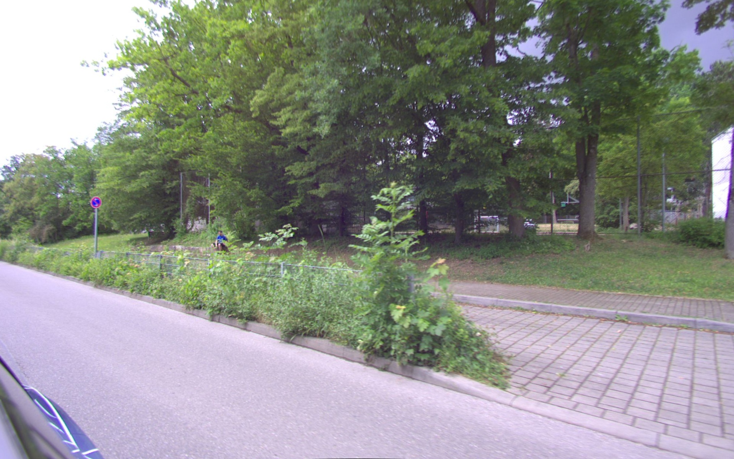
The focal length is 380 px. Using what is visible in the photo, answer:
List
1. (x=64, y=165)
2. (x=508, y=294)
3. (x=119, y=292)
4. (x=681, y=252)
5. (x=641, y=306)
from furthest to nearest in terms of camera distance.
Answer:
(x=64, y=165) → (x=681, y=252) → (x=119, y=292) → (x=508, y=294) → (x=641, y=306)

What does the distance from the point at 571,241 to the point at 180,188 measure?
2456 centimetres

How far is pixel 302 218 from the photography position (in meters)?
20.1

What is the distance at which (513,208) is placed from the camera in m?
12.9

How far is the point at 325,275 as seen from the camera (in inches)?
241

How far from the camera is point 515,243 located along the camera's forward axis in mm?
12729

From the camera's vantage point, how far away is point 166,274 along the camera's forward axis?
929 cm

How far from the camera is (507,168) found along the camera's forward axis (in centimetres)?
1049

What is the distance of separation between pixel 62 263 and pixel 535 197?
56.6 ft

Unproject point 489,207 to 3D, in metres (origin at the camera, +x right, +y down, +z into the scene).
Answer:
(4.71, -0.73, 14.02)

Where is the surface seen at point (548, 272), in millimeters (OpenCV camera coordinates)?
(5001, 1152, 10197)

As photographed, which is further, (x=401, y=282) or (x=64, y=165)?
(x=64, y=165)

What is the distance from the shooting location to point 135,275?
9521mm

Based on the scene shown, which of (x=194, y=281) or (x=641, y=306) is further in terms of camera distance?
(x=194, y=281)

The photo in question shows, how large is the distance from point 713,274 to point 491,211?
17.8 feet

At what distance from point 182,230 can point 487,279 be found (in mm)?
21526

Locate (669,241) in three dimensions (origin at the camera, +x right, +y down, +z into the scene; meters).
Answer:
(10.10, 0.44, 12.51)

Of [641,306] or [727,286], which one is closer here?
[641,306]

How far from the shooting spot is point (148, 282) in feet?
29.9

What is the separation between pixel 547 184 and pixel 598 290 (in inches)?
204

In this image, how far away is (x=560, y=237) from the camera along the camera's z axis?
12.6 metres

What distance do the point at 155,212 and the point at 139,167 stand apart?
306 cm

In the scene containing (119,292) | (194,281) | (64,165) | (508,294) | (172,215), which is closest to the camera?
(194,281)
